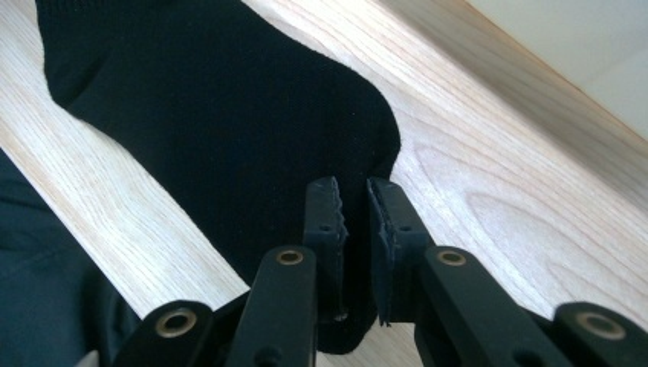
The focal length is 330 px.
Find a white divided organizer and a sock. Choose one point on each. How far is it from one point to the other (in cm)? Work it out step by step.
White divided organizer: at (586, 34), depth ≈ 11.1 cm
Sock: at (243, 118), depth ≈ 13.0 cm
Offset across the image ≈ 12.2 cm
Depth offset = 13.0 − 11.1 = 1.9 cm
Distance = √(offset across the image² + depth offset²) = √(12.2² + 1.9²) = 12.3 cm
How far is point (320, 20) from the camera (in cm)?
15.5
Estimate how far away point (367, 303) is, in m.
0.100
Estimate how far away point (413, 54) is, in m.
0.147
